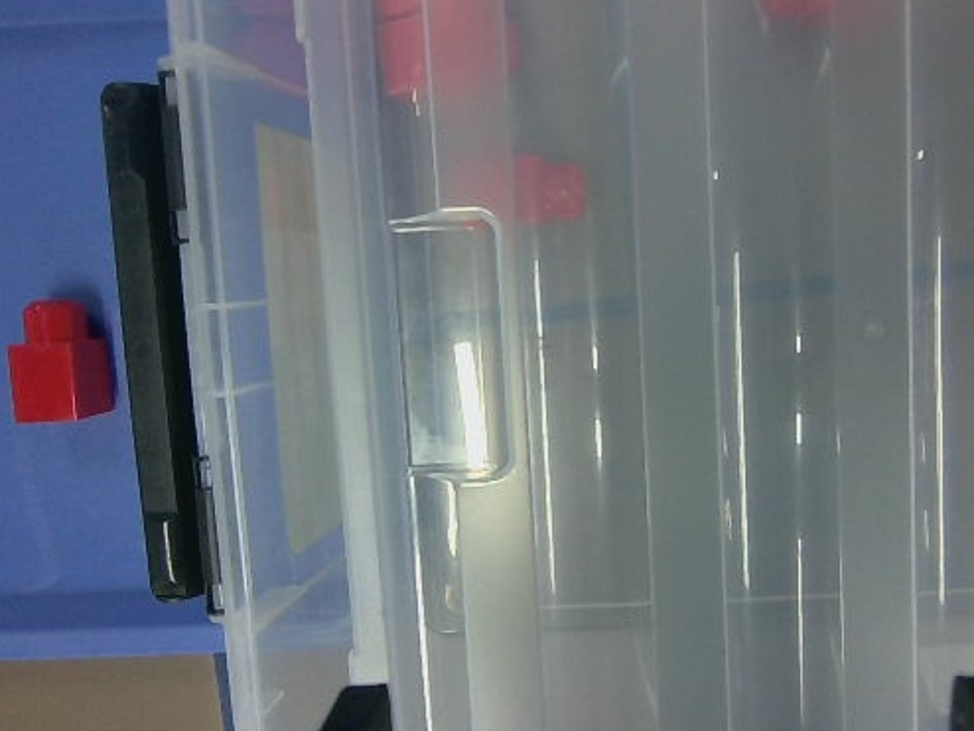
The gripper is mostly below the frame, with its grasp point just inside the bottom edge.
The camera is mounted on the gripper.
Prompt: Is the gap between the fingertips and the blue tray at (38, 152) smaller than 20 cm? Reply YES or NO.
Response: NO

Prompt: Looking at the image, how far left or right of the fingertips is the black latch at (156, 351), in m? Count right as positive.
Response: -0.16

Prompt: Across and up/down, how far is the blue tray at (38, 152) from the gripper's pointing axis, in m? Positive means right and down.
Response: (-0.29, -0.13)

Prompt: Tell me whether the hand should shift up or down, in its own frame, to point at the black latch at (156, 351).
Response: up

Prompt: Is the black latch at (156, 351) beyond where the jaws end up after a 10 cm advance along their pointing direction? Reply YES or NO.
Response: YES

